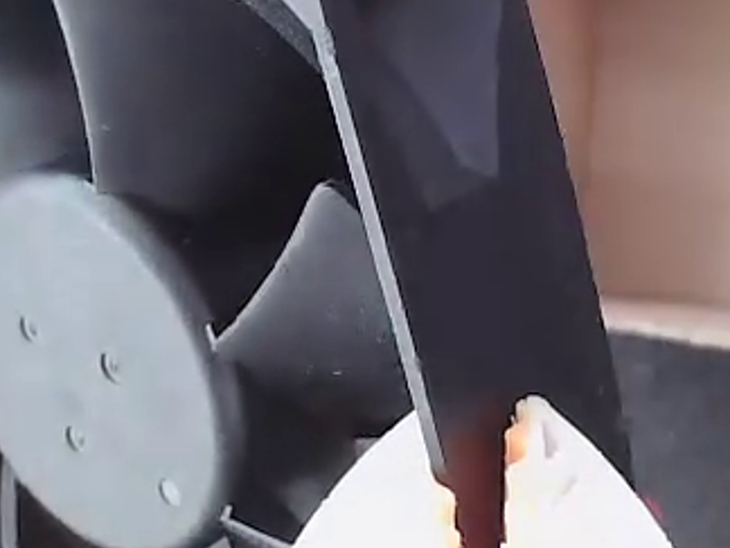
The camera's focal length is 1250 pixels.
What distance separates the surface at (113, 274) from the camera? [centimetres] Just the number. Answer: 17.0
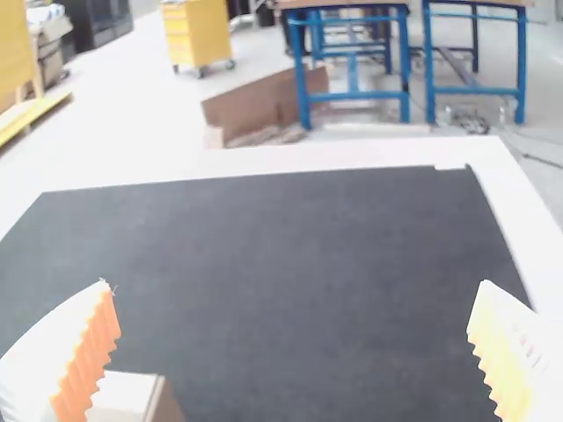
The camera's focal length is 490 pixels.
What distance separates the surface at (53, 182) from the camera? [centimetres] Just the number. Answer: 113.5
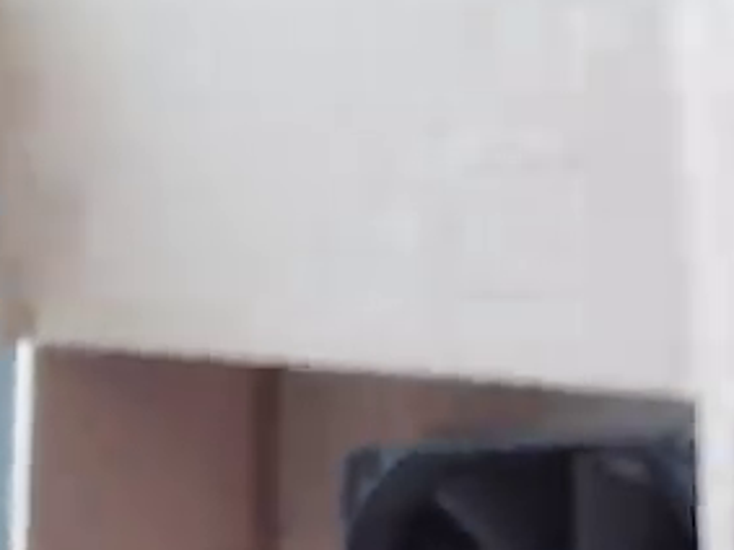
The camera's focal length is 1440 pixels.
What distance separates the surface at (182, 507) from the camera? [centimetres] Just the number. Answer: 34.1
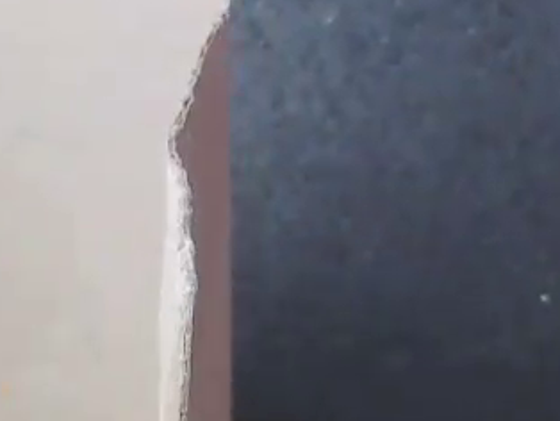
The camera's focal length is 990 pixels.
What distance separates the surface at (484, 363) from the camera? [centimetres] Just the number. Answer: 29.8
